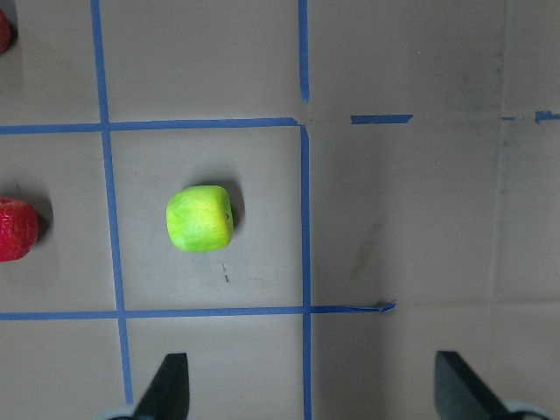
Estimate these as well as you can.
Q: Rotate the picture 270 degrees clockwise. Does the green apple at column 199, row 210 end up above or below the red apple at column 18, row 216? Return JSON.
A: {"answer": "above"}
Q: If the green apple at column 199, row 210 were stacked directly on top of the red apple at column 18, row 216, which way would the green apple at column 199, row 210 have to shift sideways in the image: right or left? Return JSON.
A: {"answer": "left"}
